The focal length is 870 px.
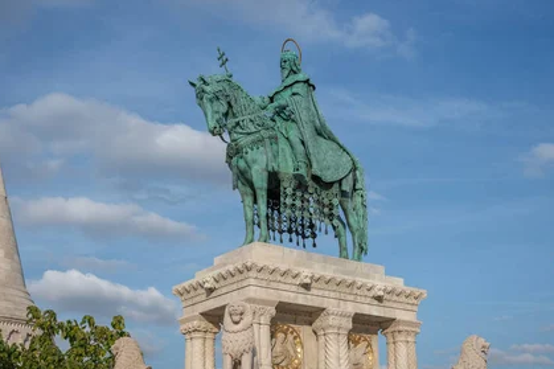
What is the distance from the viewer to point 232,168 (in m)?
18.3

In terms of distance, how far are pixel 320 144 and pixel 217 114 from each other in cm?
243

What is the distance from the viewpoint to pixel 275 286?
54.0 ft

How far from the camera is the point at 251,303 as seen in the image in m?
16.1

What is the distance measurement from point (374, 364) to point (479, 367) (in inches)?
91.2

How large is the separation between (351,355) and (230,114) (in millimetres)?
5584

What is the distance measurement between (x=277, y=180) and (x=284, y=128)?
1179 mm

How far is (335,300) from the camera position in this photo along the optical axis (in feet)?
56.4

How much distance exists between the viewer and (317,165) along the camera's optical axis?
1849 centimetres

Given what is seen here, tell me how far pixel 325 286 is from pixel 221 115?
4139 mm

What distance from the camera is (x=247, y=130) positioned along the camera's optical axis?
1806 centimetres

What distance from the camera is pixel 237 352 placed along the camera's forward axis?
44.3 feet

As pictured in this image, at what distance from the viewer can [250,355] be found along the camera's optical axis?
13568 millimetres

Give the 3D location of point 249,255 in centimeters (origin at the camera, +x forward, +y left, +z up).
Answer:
(1673, 54, -138)

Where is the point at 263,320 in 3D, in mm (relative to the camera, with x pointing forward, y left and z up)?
(16073, 246, -2535)

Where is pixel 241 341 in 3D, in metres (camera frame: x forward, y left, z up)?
(13.55, 0.56, -2.47)

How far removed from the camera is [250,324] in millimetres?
13668

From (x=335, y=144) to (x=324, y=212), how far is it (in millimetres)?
1586
